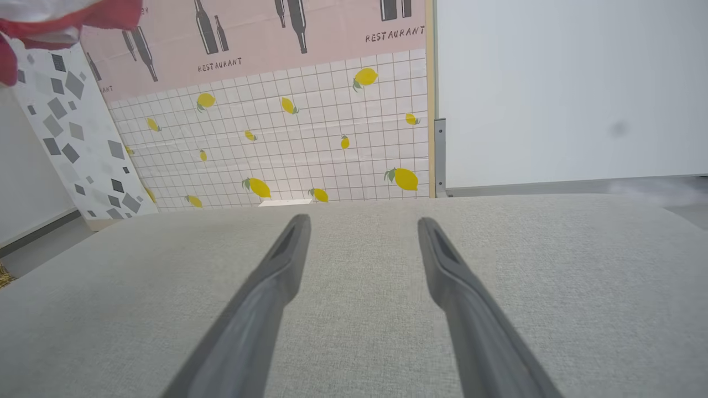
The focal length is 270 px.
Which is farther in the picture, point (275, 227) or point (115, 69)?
point (115, 69)

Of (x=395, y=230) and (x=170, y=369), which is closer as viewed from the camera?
(x=170, y=369)

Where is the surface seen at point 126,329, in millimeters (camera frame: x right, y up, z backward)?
(-250, -145, -292)

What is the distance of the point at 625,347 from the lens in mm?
201

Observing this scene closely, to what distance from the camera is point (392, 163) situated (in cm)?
95.9

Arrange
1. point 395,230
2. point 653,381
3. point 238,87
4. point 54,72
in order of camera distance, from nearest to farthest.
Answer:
point 653,381 < point 395,230 < point 238,87 < point 54,72

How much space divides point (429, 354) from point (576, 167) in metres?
1.13

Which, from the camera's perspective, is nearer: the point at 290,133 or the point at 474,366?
the point at 474,366

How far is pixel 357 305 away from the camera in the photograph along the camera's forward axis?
276 mm

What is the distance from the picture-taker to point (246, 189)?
3.711ft

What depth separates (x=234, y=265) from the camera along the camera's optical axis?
365 mm

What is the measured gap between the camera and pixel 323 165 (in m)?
1.02

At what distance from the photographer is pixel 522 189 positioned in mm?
1085

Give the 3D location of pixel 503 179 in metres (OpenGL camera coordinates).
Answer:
(0.591, 0.071, -1.082)

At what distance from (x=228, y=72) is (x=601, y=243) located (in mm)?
1061

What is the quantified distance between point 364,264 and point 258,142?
83.8 centimetres

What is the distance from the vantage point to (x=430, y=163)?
0.93 metres

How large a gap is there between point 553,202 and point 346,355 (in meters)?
0.38

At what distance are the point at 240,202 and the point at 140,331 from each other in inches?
36.24

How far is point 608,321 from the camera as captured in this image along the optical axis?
223mm

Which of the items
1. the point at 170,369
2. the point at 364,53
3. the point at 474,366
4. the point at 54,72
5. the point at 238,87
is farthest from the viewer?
the point at 54,72

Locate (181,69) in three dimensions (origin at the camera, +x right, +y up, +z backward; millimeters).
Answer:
(-609, 450, -950)

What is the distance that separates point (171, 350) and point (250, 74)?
882mm
